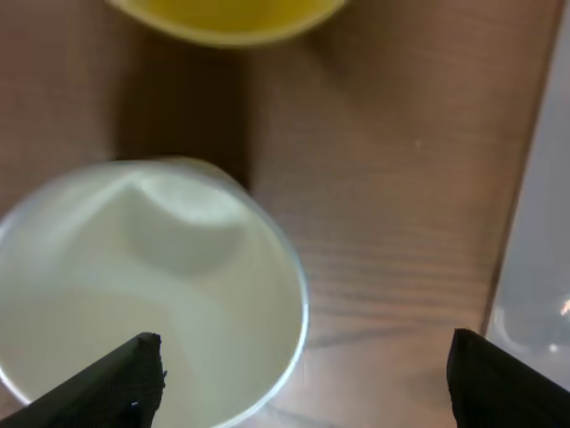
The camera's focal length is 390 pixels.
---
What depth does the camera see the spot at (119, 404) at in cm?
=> 8.2
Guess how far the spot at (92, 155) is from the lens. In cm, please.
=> 16.1
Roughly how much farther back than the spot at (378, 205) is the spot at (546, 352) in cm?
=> 4.4
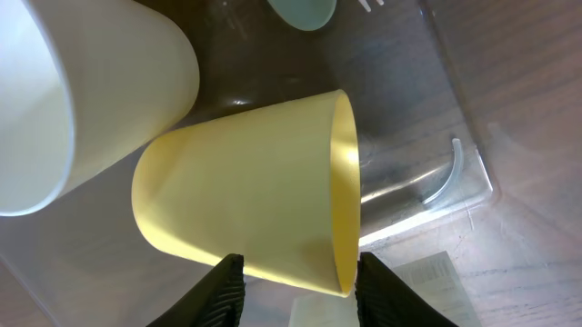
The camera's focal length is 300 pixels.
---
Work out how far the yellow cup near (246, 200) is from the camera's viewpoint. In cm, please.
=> 8.9
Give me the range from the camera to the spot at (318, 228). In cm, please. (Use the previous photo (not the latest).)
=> 18.5
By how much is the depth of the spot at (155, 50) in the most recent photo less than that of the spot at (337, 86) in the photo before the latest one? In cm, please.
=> 7.0
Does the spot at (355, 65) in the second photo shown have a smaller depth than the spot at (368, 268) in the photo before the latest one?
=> Yes
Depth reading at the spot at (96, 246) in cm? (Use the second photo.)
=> 20.6
